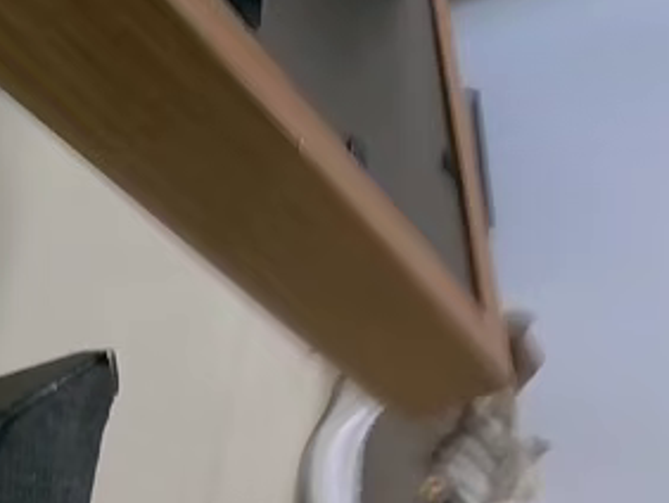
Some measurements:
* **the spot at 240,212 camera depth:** 13 centimeters
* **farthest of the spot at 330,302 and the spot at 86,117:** the spot at 330,302
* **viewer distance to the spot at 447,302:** 15 centimeters
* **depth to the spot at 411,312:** 15 centimeters
